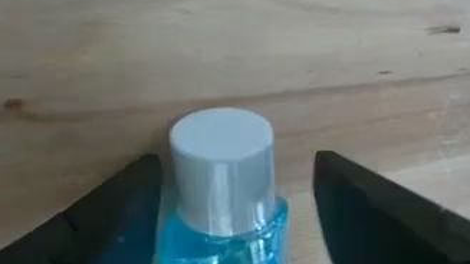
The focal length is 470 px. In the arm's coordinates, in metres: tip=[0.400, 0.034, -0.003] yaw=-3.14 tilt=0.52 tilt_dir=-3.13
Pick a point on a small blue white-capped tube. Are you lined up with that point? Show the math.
Small blue white-capped tube: at (220, 227)
Where the gripper would land: (240, 161)
Gap right in the image ≈ -0.012 m
Gap up in the image ≈ -0.008 m
Image right, in the arm's axes = (cos(yaw), sin(yaw)) = (cos(-3.14), sin(-3.14)) = (-1.000, -0.002)
Image up, in the arm's axes = (-sin(yaw), cos(yaw)) = (0.002, -1.000)
Move = gap right * image right + gap up * image up = -0.012 * (-1.000, -0.002) + (-0.008) * (0.002, -1.000) = (0.012, 0.008) m
New position = tip + move = (0.400, 0.034) + (0.012, 0.008) = (0.412, 0.042) m
Distance to move = sqrt(0.012^2 + 0.008^2) = 0.014 m
Lined up (within 0.02 m)? 0.014 < 0.02, so yes
